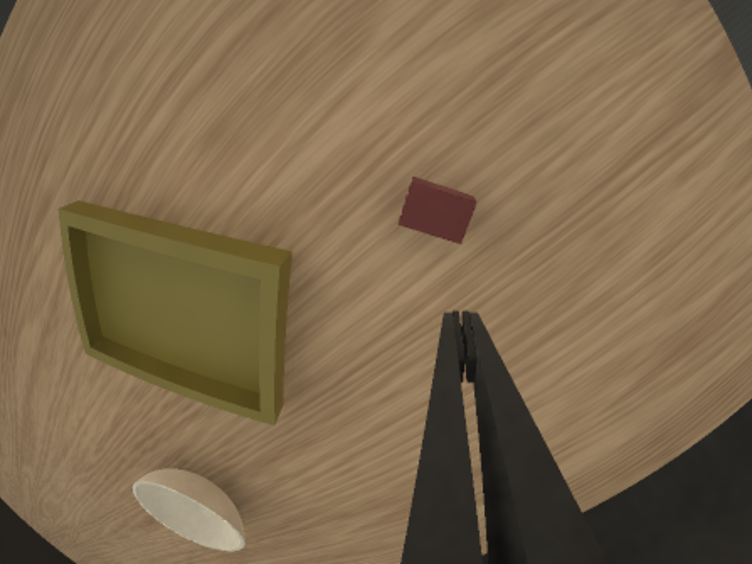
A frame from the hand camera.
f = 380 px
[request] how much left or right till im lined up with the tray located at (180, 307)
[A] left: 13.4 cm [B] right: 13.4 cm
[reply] A
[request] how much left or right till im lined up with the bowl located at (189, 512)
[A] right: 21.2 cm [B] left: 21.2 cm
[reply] B
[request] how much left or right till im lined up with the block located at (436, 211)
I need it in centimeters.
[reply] left: 0.9 cm
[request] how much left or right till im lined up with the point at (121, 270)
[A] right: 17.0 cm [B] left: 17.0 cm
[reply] B
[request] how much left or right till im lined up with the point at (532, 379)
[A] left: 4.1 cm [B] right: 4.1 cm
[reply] B
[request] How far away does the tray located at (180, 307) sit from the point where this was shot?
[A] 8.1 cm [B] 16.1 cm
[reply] B
